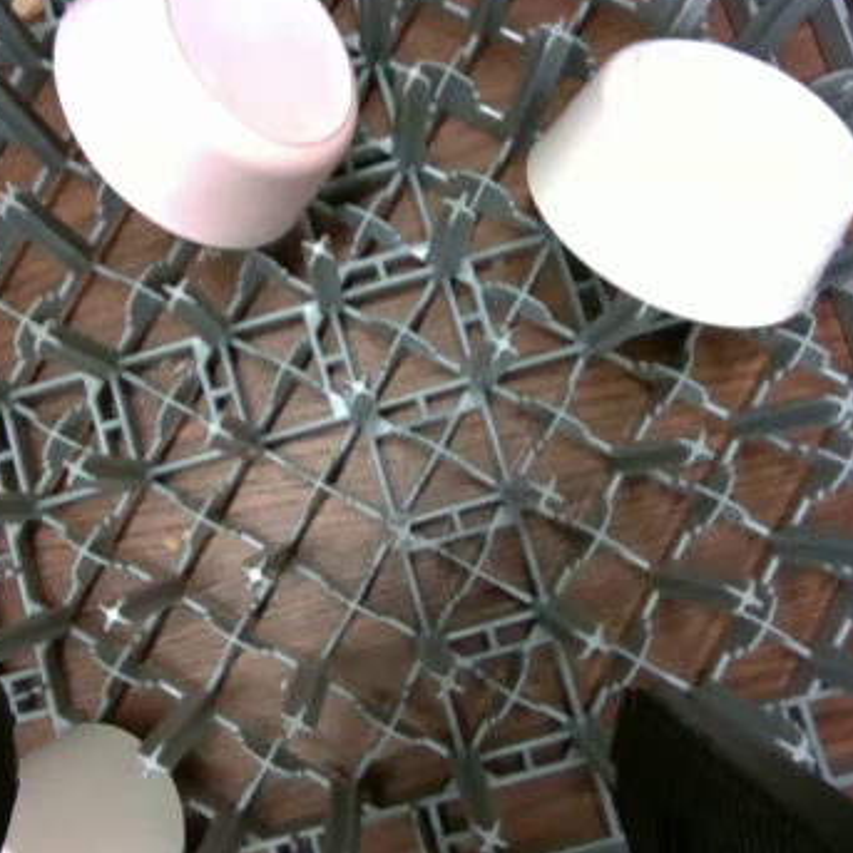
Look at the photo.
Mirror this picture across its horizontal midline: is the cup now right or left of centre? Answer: right
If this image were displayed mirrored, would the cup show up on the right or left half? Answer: left
